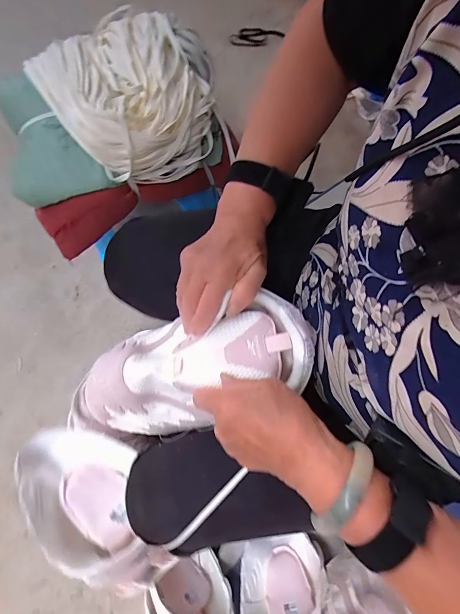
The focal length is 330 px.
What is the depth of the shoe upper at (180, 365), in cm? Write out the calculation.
Edges: (82, 412), (311, 331)
Physical size ≈ 26.1 cm
Size in the image = √((311 - 82)² + (412 - 331)²) = 243 px
Distance from the camera = focal length × physical size / size in the image = 330 × 26.1 / 243 = 35.4 cm
